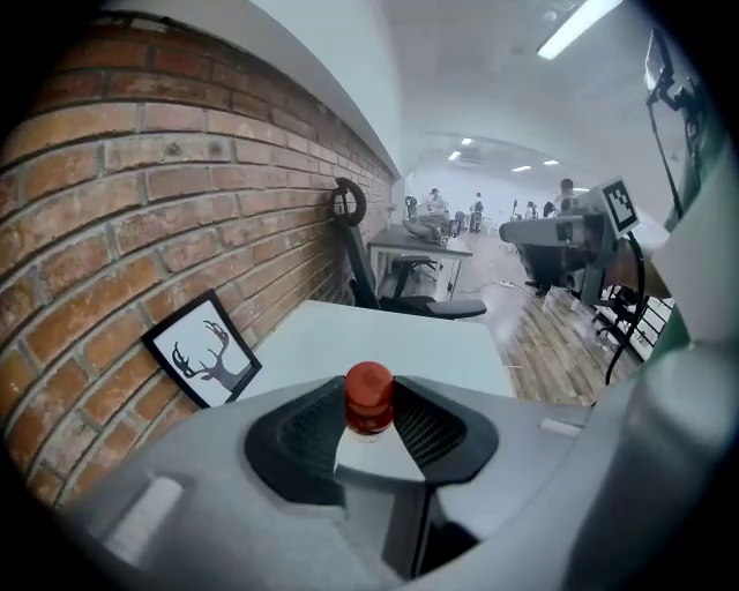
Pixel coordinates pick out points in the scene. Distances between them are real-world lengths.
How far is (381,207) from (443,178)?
2394 millimetres

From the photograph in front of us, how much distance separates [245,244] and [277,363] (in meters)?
0.28

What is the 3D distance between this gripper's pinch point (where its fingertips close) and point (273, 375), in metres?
0.33

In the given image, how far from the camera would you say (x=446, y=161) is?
2.76m

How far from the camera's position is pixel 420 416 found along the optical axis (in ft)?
0.26

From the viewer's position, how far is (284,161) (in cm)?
38.8

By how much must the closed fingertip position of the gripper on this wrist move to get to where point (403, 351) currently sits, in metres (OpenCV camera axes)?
(0.075, 0.089, 0.291)

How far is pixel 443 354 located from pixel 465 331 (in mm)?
124

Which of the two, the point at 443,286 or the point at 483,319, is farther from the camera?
the point at 443,286

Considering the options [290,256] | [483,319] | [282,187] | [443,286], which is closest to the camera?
[282,187]

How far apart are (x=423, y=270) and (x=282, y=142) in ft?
8.54

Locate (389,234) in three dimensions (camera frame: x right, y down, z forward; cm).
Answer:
(20.0, -55.1, 161.0)

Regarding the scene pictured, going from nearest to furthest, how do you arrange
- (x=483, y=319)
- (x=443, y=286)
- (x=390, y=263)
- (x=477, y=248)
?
(x=483, y=319), (x=443, y=286), (x=390, y=263), (x=477, y=248)

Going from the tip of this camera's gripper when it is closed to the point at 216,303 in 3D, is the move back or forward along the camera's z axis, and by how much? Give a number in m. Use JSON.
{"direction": "forward", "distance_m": 0.153}

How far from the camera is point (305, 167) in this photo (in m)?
0.48

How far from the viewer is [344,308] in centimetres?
55.6

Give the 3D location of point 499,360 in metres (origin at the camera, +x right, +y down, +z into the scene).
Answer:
(0.324, 0.171, 0.356)

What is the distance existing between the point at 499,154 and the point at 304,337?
4.47 m

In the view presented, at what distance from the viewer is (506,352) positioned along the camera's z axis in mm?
1277

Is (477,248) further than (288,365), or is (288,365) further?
(477,248)

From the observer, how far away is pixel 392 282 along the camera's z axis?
2447mm

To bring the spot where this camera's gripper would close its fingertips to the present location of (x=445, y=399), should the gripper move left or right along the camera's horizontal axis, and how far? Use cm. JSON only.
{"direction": "right", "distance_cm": 2.9}

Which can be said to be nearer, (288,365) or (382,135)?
(288,365)

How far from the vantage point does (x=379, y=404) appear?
0.324 ft

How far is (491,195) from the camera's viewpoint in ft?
9.67

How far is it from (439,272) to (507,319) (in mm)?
1232

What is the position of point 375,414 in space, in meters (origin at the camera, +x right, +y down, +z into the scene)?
(0.005, 0.080, 0.100)
